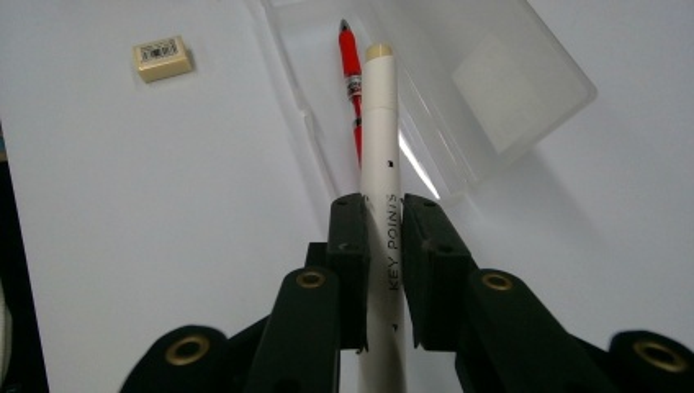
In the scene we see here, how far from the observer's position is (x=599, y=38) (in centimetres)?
26.7

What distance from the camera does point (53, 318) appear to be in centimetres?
17.7

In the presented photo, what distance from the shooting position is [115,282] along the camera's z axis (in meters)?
0.185

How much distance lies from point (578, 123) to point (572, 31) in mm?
87

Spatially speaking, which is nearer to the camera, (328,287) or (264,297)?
(328,287)

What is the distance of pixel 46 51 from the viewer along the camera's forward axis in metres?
0.249

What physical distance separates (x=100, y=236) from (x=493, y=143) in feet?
0.710

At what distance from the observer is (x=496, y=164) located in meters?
0.180

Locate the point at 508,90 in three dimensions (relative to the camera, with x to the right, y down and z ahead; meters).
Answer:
(0.078, -0.051, 0.171)

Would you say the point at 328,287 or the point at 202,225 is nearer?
the point at 328,287

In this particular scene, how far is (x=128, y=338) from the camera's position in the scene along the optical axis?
174 mm

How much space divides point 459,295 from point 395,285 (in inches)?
0.80

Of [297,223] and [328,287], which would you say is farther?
[297,223]

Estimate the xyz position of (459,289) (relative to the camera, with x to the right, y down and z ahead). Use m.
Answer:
(0.022, 0.018, 0.070)

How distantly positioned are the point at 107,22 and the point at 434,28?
244 mm

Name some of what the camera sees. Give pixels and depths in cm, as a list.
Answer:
- eraser (164, 56): 23.2 cm
- white pen (382, 148): 9.5 cm

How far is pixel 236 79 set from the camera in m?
0.242

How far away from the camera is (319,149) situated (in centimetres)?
22.1
